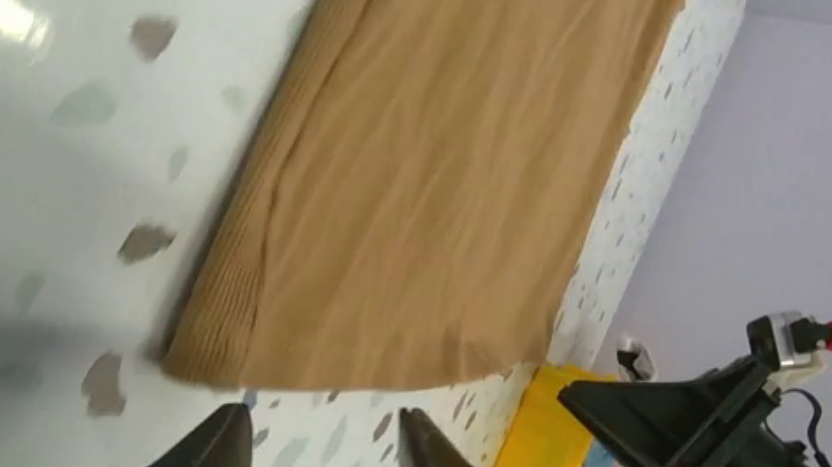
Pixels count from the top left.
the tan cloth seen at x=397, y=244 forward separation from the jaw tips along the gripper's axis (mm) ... 108
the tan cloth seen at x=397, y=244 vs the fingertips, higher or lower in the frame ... higher
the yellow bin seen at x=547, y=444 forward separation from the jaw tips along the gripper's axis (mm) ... 198
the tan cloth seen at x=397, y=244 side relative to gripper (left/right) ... right
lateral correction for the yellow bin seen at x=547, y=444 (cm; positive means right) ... +15.8
